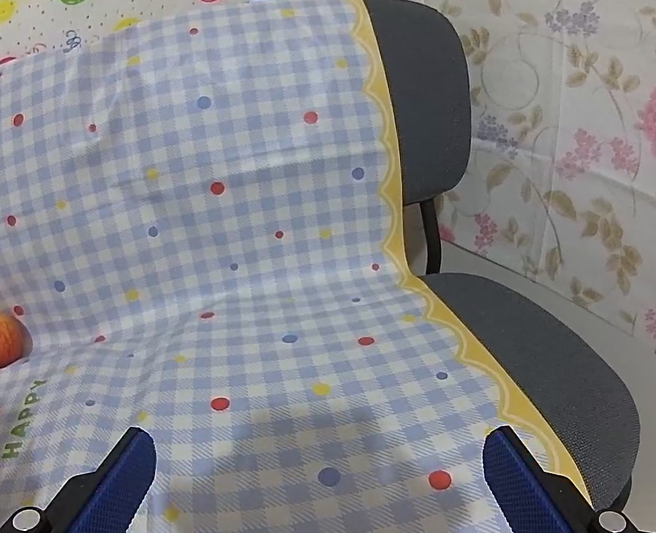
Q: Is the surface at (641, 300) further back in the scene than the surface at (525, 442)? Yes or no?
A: yes
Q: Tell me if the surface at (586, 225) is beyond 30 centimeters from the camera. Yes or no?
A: yes
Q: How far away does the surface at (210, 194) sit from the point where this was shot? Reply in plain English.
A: The camera is separated from the surface at (210, 194) by 44.3 centimeters.
